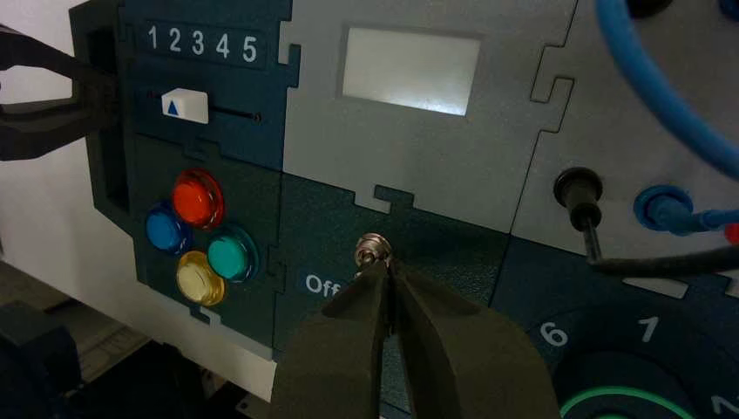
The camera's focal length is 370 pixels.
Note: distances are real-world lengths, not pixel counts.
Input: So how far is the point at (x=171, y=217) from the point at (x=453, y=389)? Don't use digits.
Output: Eighteen centimetres.
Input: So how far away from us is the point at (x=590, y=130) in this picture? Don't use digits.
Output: Eleven centimetres.
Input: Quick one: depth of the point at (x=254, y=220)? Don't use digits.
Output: Eighteen centimetres.
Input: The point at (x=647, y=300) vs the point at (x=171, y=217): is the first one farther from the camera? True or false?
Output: False.
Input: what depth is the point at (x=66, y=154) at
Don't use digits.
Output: Thirty-eight centimetres.
